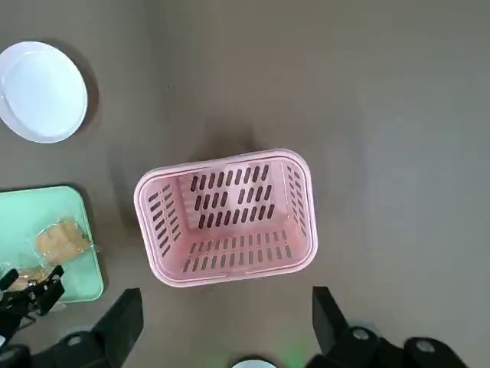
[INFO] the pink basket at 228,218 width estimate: 0.273 meters.
